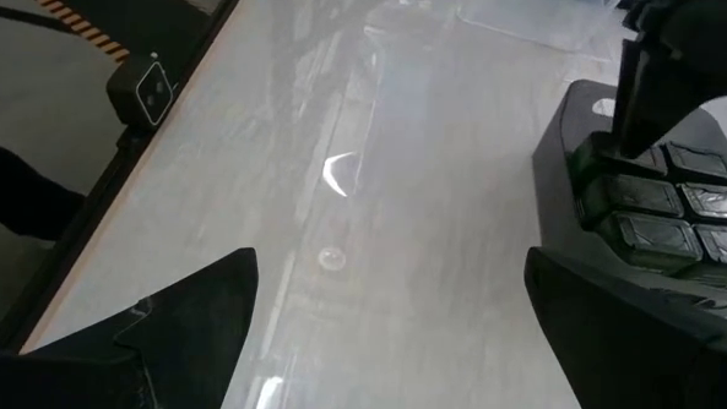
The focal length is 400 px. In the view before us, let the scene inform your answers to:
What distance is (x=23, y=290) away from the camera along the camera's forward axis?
0.889 ft

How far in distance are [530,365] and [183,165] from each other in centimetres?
32.2

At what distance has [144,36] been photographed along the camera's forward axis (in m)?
1.707

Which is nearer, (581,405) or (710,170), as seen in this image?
(581,405)

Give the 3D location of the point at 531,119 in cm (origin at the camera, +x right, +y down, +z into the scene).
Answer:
(18.8, -9.6, 44.5)

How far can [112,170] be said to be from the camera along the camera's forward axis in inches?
12.95

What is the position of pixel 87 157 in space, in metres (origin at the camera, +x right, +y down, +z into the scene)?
(-0.925, -0.158, 1.322)

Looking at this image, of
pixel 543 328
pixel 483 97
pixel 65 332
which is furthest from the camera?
pixel 483 97

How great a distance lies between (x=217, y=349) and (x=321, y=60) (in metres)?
0.417

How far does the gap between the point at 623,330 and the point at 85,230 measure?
342mm

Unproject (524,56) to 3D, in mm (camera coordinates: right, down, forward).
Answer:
(208, -191, 511)

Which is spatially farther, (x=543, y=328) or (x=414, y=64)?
(x=414, y=64)

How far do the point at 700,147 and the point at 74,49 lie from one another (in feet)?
6.669

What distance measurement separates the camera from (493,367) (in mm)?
286

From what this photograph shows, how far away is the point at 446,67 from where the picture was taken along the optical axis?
0.476m

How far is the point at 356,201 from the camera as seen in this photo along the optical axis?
0.350m

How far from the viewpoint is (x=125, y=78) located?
326 mm

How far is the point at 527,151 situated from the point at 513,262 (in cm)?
13.9

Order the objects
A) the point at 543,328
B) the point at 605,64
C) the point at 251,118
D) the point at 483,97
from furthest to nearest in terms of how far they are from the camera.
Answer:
the point at 605,64 → the point at 483,97 → the point at 251,118 → the point at 543,328

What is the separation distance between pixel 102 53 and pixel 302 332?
1.831 m

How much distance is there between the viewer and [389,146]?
1.284ft

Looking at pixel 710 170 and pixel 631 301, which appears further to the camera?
pixel 710 170

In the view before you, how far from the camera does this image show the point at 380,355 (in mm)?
280
